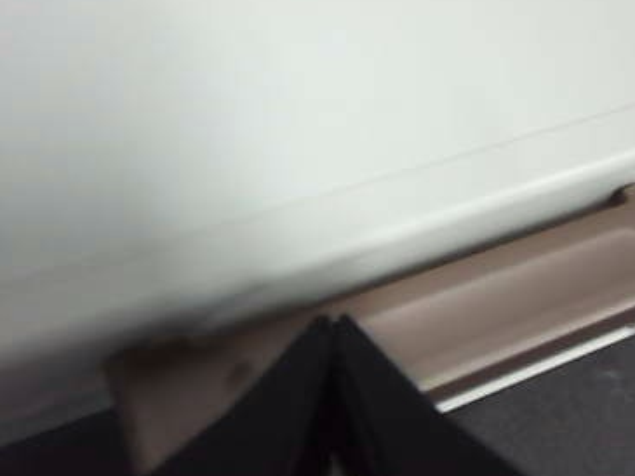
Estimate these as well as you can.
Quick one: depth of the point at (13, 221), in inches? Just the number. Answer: 5.9
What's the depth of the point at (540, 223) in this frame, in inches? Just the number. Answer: 7.1
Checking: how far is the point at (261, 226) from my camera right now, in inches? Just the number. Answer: 6.1
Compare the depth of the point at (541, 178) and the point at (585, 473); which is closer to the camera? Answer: point at (541, 178)
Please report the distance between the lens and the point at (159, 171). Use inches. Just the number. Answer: 6.3
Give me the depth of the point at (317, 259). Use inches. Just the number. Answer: 6.1
